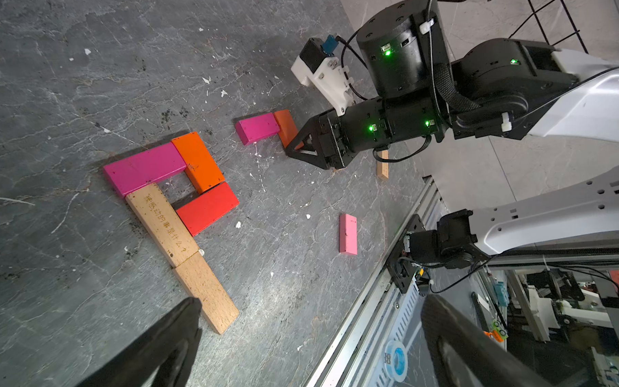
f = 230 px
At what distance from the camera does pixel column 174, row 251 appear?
21.3 cm
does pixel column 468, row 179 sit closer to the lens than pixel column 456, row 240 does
no
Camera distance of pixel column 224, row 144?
28.5 cm
